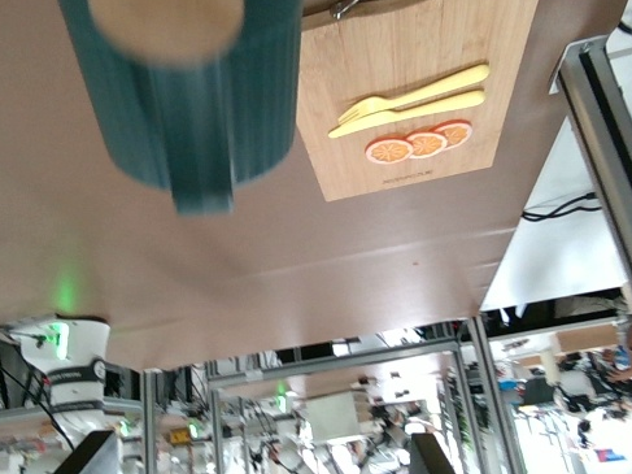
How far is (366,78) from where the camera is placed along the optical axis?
1.694ft

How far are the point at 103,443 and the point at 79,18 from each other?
0.370 ft

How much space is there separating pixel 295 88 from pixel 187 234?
0.677 m

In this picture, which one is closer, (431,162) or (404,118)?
(404,118)

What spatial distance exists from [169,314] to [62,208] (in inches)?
22.05

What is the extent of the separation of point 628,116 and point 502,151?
0.670 ft

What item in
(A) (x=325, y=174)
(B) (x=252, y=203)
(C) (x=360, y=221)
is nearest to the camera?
(A) (x=325, y=174)

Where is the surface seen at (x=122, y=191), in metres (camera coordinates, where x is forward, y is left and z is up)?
(0.665, 0.258, 0.060)

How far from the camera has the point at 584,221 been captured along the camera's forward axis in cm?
102.5

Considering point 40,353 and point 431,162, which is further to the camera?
point 40,353

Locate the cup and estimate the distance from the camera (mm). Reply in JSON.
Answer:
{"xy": [182, 59], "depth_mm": 129}

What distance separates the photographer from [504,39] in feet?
1.628

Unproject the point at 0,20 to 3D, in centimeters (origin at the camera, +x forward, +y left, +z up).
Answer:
(40.7, 25.6, 17.6)

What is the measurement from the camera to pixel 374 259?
1043mm

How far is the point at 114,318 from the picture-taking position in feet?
3.808

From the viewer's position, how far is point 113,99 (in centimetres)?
14.5

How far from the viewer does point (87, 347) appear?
1.092 m

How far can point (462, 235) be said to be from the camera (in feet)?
3.246
